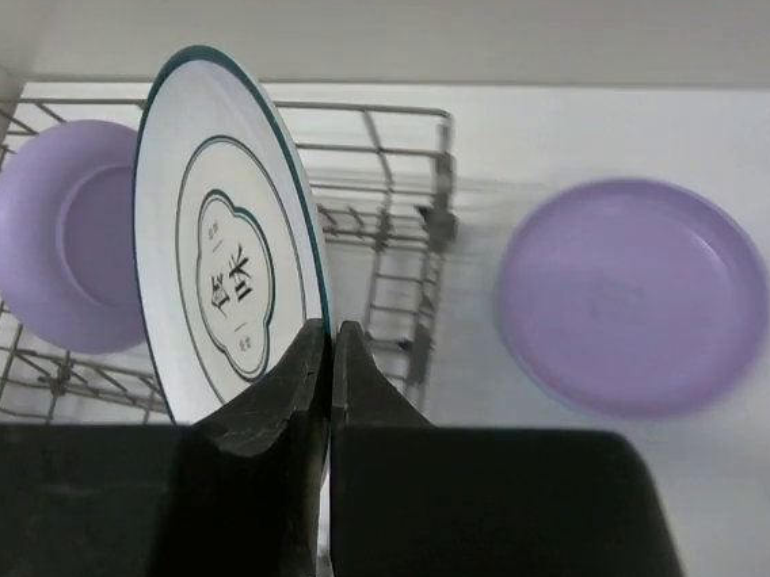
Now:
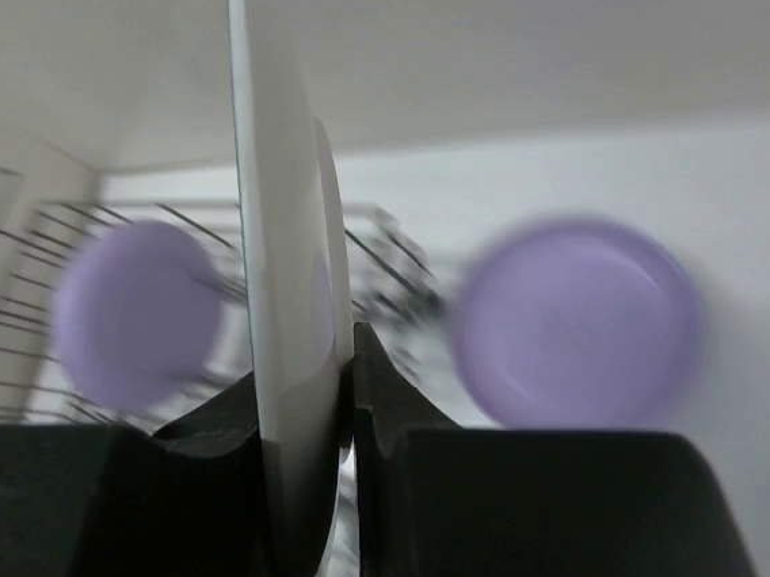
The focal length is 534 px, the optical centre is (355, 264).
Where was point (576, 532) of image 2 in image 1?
on the gripper
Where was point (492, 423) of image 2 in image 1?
[530, 390]
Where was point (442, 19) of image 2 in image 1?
out of view
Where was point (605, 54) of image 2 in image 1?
out of view
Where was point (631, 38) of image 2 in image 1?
out of view
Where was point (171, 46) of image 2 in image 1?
out of view
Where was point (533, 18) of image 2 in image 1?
out of view
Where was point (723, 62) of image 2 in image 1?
out of view
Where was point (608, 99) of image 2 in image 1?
[671, 51]
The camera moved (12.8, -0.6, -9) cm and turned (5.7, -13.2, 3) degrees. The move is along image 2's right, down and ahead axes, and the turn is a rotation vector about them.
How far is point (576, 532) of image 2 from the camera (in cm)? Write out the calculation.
Match in image 1: it moves with the camera, so can't triangulate
Depth by eye ~ 3.0 cm
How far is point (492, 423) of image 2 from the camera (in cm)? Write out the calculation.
Match in image 1: (530, 390)
Lens distortion: small
Without the rotation = (530, 390) rotated by (-5.7, 13.2, -3) degrees = (698, 452)
Shift in x = 698 - 492 = 206 px
Pixels from centre = 698 - 355 = 343 px
Depth = (focal length * move right - pixels from centre * move ahead) / shift = (534 * 12.8 - 343 * (-9)) / 206 = (6835.2 - (-3087)) / 206 = 9922.2 / 206 = 48.2 cm
